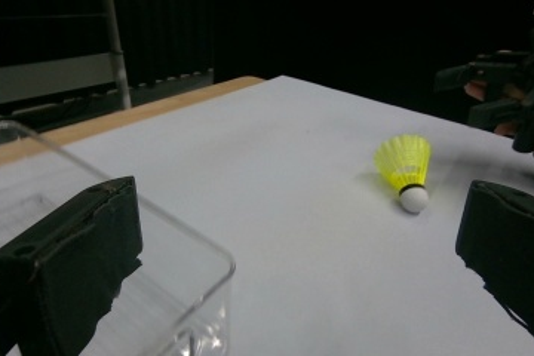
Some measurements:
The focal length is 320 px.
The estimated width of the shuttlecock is 4.9 cm.
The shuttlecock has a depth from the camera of 35.1 cm.
